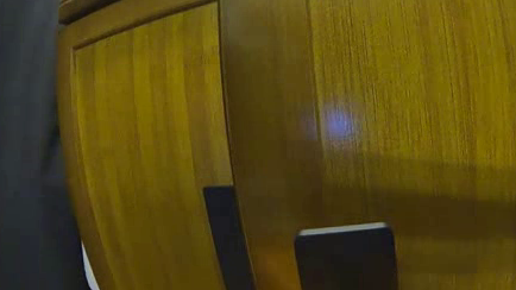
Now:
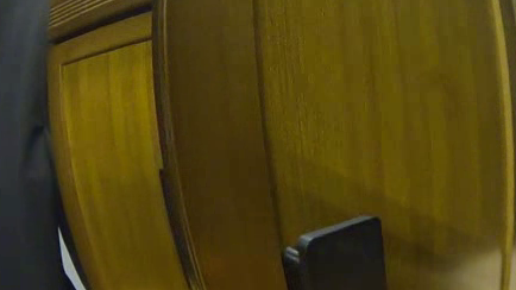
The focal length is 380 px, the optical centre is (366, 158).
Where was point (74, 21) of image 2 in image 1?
out of view
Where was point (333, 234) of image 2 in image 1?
on the gripper
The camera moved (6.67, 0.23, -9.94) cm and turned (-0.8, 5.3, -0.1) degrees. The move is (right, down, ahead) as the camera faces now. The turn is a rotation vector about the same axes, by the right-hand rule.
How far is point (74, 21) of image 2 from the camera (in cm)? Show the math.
In image 1: out of view, so can't triangulate
Estimated depth ≈ 34.4 cm
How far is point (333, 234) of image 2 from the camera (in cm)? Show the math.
In image 1: it moves with the camera, so can't triangulate
Estimated depth ≈ 11.3 cm
